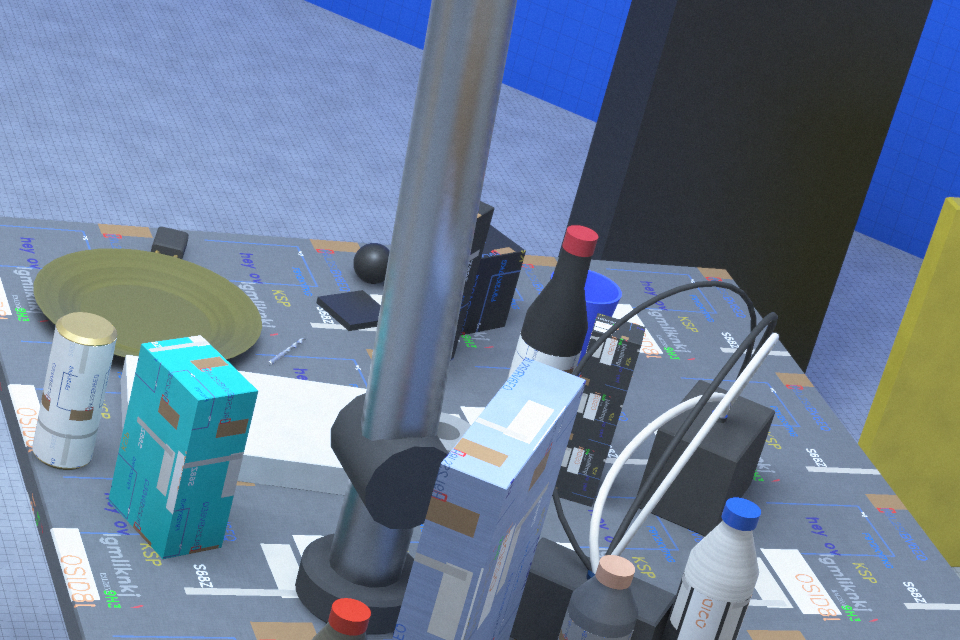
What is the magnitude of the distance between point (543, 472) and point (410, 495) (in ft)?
0.53

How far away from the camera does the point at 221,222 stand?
14.300ft

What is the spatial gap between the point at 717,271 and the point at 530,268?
24.1 centimetres

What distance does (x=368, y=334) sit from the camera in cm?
270.4

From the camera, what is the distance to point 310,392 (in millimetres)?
2513

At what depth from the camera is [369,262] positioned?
2777 mm

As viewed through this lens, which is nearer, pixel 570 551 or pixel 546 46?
pixel 570 551

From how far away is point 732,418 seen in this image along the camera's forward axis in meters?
2.54

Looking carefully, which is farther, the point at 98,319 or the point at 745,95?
the point at 745,95

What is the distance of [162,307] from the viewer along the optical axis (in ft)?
8.66

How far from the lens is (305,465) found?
94.56 inches

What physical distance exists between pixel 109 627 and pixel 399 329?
0.34 meters

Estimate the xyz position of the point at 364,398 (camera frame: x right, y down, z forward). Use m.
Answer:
(-0.096, 0.065, 2.222)

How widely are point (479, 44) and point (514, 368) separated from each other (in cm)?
59.1

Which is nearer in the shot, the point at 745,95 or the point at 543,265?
the point at 543,265

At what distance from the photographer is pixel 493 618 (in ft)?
6.87

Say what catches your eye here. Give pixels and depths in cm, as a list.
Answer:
- plate (149, 299): 264.9 cm
- can (74, 390): 230.6 cm

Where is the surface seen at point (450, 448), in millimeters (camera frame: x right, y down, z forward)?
(-28, 120, 2505)
